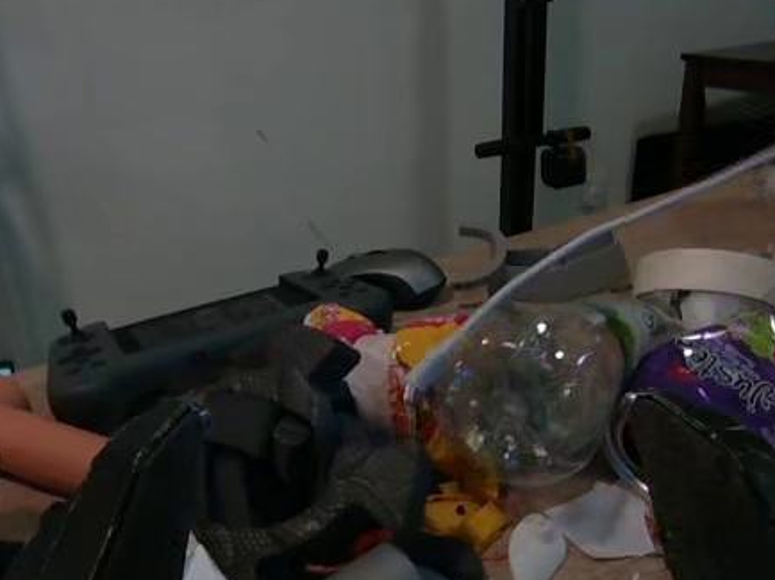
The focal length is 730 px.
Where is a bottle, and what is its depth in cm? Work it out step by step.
Position in the image: (527, 389)
Opposite edges: (478, 325), (609, 415)
Size in pixels = sqrt((609 - 478)^2 + (415 - 325)^2) = 159 px
Actual size: about 5.9 cm
Depth = focal length * actual size / size in pixels = 730 * 5.9 / 159 = 27.1 cm
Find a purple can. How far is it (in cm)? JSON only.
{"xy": [765, 372], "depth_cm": 29.7}
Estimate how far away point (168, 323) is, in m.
0.409
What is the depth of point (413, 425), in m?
0.302
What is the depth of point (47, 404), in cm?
36.9
